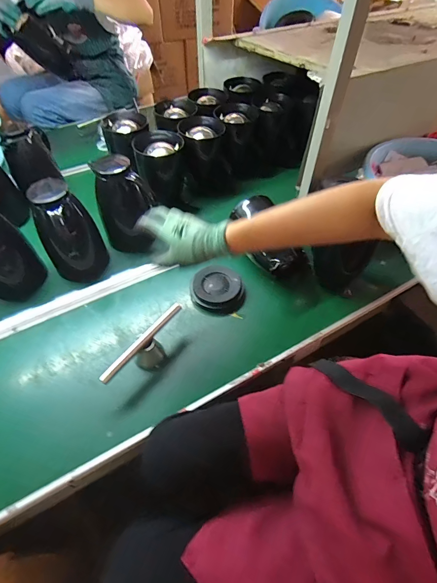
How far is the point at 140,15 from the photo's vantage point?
1.151 metres

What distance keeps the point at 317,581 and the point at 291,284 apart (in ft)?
1.734

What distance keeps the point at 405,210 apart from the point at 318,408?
0.995 ft

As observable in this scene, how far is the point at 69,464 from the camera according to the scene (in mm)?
530

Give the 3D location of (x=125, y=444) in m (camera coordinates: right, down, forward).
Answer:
(-0.160, 0.263, 0.544)

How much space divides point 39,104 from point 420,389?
1.462m

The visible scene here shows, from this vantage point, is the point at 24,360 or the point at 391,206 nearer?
the point at 391,206

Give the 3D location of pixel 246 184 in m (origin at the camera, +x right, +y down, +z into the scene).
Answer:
(0.088, -0.341, 1.004)

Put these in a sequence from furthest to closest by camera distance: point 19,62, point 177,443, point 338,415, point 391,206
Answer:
point 19,62
point 177,443
point 338,415
point 391,206

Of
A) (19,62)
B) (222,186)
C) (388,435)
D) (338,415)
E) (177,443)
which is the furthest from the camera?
(19,62)

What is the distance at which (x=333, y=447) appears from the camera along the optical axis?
436 mm

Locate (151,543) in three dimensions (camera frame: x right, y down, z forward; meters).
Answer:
(-0.096, 0.361, 0.452)

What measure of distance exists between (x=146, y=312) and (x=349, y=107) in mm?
947

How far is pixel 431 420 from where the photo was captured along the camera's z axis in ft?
1.315

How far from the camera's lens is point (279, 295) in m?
0.759

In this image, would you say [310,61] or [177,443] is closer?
[177,443]

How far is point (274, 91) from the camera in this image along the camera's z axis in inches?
40.33

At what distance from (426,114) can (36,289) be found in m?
1.406

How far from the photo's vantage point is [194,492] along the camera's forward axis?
49.1cm

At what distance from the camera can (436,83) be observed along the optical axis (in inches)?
39.49

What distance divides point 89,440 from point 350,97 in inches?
46.40

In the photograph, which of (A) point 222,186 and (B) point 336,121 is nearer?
(A) point 222,186

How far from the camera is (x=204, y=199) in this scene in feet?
3.170
